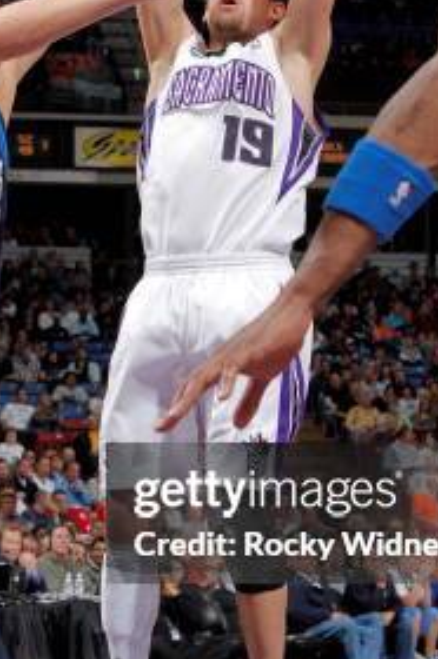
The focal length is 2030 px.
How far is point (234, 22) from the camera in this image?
20.2ft

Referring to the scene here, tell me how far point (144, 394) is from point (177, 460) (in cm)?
22

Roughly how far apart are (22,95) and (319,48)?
1877 centimetres

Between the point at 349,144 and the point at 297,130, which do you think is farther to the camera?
the point at 349,144

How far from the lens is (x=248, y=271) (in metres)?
5.99

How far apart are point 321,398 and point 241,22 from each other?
1630 centimetres

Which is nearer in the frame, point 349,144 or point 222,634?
point 222,634

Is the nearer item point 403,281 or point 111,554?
point 111,554

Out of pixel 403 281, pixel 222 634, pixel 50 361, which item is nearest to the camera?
pixel 222 634

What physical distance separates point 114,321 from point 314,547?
922 cm

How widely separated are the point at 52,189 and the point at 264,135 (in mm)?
23540

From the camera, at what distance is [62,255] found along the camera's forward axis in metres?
26.9

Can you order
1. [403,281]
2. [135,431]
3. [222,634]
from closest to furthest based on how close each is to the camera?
[135,431] < [222,634] < [403,281]

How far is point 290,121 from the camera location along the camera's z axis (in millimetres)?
6141

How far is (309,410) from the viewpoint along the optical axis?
22551 mm

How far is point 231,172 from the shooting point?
19.7ft

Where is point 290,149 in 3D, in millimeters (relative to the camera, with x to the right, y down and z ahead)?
(218, -546, 6128)

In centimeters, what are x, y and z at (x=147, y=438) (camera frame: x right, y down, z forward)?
(-21, 32, 592)

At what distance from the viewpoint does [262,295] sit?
5941mm

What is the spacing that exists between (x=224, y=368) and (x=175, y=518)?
5.04 meters

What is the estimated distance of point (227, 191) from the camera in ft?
19.7

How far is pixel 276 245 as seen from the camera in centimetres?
609

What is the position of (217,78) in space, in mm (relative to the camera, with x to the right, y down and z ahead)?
(-4, -755, 6083)
